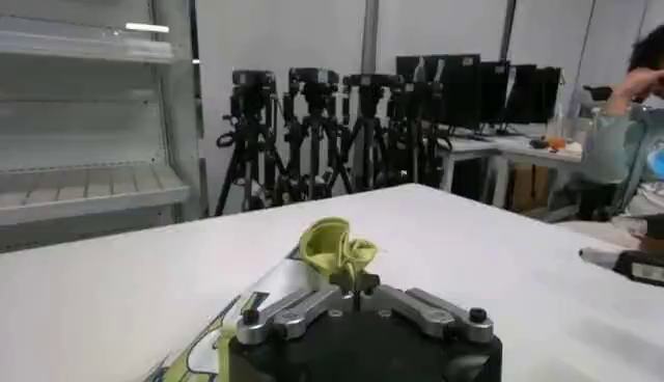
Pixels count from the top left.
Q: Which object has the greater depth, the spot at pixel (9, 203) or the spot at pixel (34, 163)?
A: I think the spot at pixel (34, 163).
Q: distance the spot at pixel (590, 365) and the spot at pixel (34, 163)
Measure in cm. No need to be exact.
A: Roughly 137 centimeters in a straight line.
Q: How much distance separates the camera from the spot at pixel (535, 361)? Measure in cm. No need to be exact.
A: It's 30 centimeters away.
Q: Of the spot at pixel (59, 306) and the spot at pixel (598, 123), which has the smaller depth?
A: The spot at pixel (59, 306) sits closer.
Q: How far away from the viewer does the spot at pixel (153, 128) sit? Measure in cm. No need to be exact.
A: Estimated at 119 centimeters.
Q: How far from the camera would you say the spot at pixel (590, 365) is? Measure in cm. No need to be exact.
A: Estimated at 29 centimeters.
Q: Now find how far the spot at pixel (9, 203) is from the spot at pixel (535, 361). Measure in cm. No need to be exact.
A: Roughly 103 centimeters.
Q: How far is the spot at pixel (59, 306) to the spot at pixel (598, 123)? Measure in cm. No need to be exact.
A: My estimate is 136 centimeters.
